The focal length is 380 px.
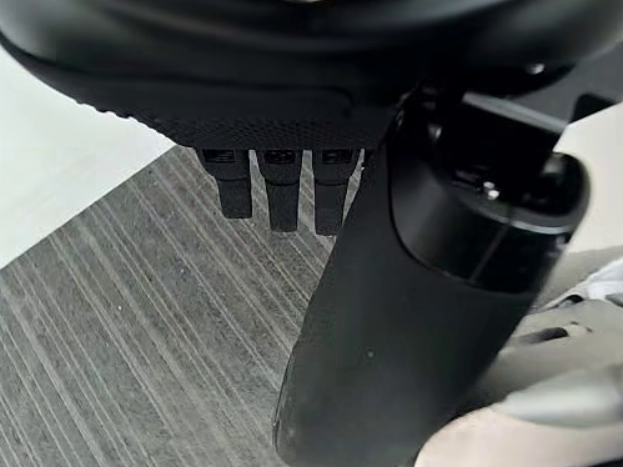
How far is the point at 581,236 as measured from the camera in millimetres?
496

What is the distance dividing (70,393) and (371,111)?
0.673m

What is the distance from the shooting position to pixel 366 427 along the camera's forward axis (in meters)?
0.088

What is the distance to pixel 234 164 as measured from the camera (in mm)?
120

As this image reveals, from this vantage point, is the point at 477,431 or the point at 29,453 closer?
the point at 477,431

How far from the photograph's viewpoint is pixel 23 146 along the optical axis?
18.89 inches

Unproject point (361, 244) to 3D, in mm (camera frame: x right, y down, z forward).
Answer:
(9, 2, 67)

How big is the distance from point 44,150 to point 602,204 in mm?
699

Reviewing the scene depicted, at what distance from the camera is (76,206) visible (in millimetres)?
624

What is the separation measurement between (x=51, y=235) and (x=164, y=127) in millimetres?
688

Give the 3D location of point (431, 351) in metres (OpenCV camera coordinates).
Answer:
(0.021, 0.021, 0.068)

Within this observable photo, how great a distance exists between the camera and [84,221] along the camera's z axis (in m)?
0.632

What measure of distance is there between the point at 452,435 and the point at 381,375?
0.039 meters

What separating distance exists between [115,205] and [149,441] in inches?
14.36

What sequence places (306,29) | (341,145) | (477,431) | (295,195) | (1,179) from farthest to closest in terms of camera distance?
(1,179), (295,195), (477,431), (341,145), (306,29)

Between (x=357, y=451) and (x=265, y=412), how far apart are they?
489 millimetres

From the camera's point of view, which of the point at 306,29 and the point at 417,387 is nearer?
the point at 306,29

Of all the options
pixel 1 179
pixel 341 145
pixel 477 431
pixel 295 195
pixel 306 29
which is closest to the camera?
pixel 306 29

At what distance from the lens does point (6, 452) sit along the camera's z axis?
1.809 feet

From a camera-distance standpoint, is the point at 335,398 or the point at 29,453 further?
the point at 29,453

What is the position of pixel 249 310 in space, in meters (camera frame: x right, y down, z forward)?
(-0.094, 0.116, 0.576)

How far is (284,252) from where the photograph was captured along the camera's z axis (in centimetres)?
59.1

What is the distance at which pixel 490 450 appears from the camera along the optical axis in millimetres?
93
